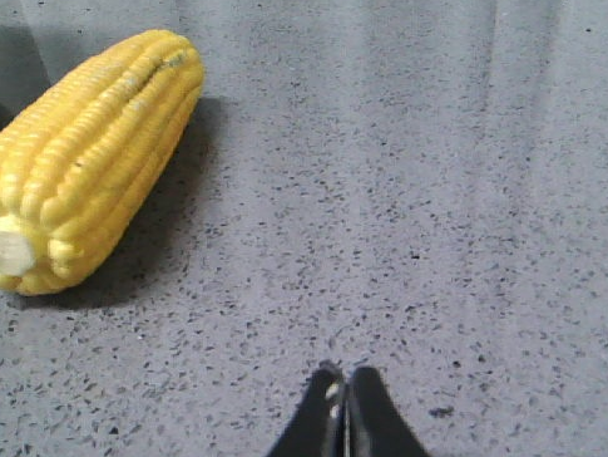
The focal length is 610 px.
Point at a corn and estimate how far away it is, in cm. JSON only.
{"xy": [45, 200], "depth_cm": 17.2}
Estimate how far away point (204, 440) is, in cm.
15.6
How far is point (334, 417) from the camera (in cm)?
9.2
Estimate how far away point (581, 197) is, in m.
0.24
